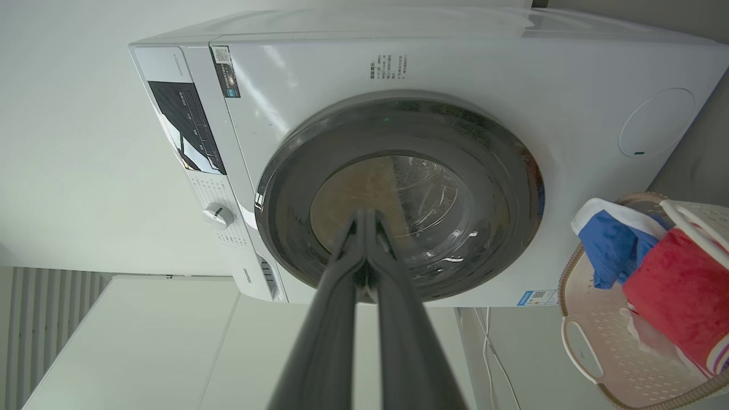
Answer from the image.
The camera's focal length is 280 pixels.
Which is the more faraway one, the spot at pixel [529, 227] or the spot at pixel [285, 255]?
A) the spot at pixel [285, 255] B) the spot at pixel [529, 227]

A

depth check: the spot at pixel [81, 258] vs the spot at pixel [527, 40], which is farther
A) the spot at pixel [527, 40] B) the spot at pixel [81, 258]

B

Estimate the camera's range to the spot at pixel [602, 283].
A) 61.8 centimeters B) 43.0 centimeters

B

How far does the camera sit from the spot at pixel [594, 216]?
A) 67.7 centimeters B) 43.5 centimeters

B

